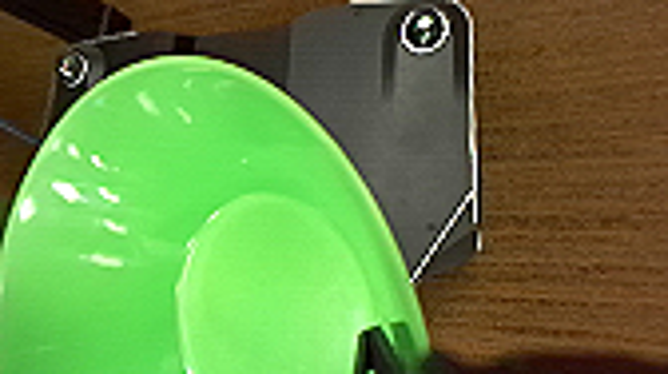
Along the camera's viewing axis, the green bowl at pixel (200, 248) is 185 mm out.
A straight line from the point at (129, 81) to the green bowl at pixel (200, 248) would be 86 mm long.
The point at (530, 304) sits 601 mm from the camera.
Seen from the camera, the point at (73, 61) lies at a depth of 568 mm.
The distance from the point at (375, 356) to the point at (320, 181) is 64 mm.
